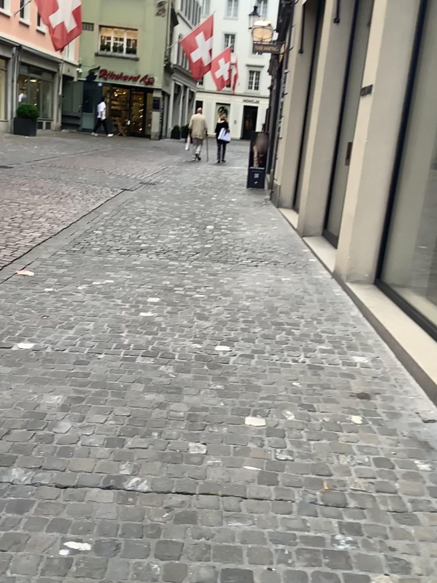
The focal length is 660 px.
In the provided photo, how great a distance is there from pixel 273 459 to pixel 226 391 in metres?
0.74

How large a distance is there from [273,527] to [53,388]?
1.51 meters

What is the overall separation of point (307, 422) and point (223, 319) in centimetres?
162

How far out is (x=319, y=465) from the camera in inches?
109

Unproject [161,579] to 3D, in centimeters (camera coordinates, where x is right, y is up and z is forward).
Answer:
(-17, -88, 199)

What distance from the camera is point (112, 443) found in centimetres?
283

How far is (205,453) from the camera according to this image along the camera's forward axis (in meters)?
2.82

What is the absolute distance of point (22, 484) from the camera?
246 centimetres

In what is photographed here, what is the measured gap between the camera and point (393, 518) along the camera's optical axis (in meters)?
2.42

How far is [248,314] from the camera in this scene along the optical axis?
490cm

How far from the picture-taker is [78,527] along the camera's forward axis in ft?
7.27

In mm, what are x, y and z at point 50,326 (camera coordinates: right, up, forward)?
(-1099, -229, 4307)

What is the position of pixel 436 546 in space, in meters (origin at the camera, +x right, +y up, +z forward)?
(0.76, -0.89, 2.27)

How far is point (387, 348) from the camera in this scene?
4348 mm

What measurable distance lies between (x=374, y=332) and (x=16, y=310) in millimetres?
2531

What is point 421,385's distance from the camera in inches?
138
